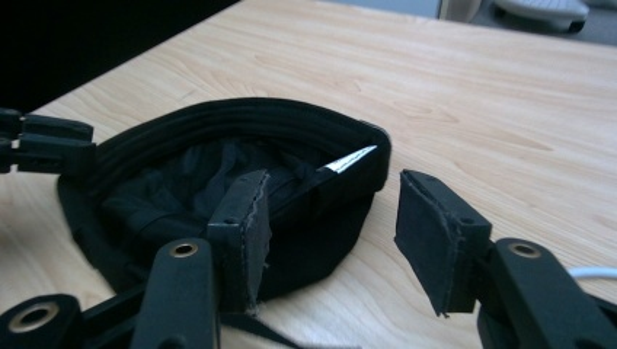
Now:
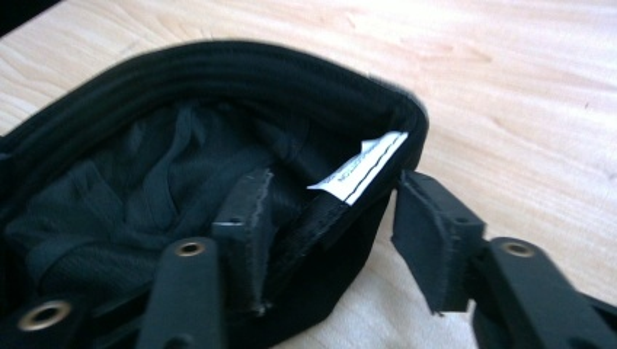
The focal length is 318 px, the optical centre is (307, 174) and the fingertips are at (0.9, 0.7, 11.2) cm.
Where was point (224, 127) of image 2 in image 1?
[260, 156]
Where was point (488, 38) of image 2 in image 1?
[457, 105]
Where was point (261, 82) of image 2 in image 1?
[290, 125]
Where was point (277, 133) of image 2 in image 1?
[297, 161]
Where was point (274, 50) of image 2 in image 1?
[301, 105]
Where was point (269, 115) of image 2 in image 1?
[292, 149]
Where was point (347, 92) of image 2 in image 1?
[345, 130]
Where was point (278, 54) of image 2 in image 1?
[303, 107]
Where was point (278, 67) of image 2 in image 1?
[303, 117]
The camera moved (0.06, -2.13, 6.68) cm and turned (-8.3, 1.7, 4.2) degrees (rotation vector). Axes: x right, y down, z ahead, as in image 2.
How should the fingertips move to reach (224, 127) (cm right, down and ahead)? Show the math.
Match in image 1: (260, 156)
Lens distortion: small
Without the rotation = (260, 156) rotated by (8.3, -1.7, -4.2) degrees = (246, 113)
Disparity in x = 246 - 224 = 22 px
Pixels from centre = 246 - 307 = -61 px
Depth = (focal length × move right - pixels from centre × move ahead) / disparity = (318 × 0.06 - (-61) × 6.68) / 22 = (19.08 - (-407.48)) / 22 = 426.56 / 22 = 19.4 cm
Right of the camera = (x - centre x) × depth / focal length = (224 - 307) × 19.4 / 318 = -5.1 cm
Down from the camera = (y - centre y) × depth / focal length = (127 - 174) × 19.4 / 318 = -2.9 cm
Offset = (right, down, depth) - fingertips = (-5.1, -2.9, 19.4) - (0.9, 0.7, 11.2) = (-6.0, -3.6, 8.2) cm
Between the fingers? no
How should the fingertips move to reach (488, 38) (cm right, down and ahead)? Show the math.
Match in image 1: (457, 105)
Lens distortion: small
Without the rotation = (457, 105) rotated by (8.3, -1.7, -4.2) degrees = (445, 45)
Disparity in x = 445 - 488 = -43 px
Pixels from centre = 445 - 307 = 138 px
Depth = (focal length × move right - pixels from centre × move ahead) / disparity = (318 × 0.06 - 138 × 6.68) / (-43) = (19.08 - 921.84) / (-43) = -902.76 / (-43) = 21.0 cm
Right of the camera ≈ 12.1 cm
Down from the camera ≈ -9.1 cm
Offset = (right, down, depth) - fingertips = (12.1, -9.1, 21.0) - (0.9, 0.7, 11.2) = (11.2, -9.8, 9.8) cm
Between the fingers? no
